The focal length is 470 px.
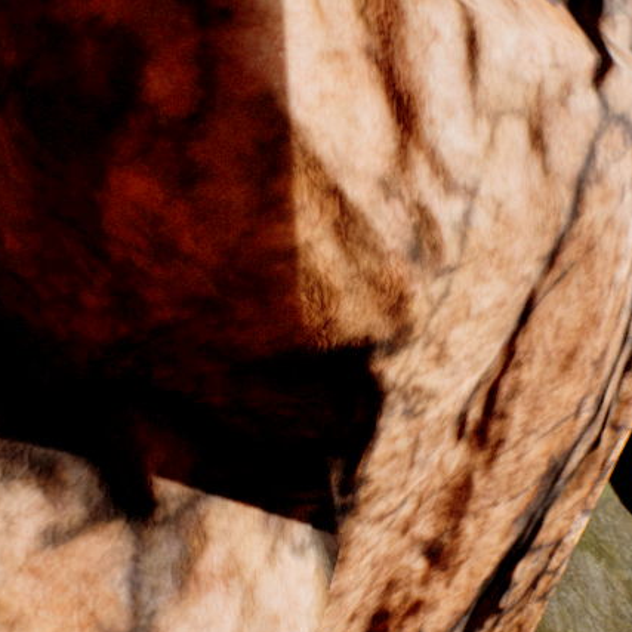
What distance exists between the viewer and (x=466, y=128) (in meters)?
2.43

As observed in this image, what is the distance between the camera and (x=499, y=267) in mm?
2881

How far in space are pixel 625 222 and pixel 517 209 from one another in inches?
78.8

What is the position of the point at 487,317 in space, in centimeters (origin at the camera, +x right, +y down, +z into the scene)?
(109, 2, 307)

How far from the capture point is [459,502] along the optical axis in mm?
4504

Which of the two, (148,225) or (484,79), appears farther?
(484,79)

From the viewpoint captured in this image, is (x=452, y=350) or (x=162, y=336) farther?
(x=452, y=350)

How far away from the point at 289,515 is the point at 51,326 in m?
1.66

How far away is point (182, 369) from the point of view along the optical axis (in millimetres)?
2166

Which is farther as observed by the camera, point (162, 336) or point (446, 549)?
point (446, 549)

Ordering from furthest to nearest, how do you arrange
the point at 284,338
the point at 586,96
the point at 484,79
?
the point at 586,96, the point at 484,79, the point at 284,338

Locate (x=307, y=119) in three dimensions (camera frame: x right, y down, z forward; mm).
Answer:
(-36, -717, 1785)

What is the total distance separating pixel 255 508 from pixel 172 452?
23.0 inches

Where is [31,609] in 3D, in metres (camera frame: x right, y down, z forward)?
(-1.14, 1.17, 1.79)

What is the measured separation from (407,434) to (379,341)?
952mm

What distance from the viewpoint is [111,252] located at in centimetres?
189

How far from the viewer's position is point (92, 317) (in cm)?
203

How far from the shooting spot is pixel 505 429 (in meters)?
4.35

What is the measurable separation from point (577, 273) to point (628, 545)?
12164 mm

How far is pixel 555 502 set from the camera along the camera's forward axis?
20.0 ft

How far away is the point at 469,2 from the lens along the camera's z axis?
2400 mm

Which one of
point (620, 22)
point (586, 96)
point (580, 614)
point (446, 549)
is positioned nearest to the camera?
point (586, 96)

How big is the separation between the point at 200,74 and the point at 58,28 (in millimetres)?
518
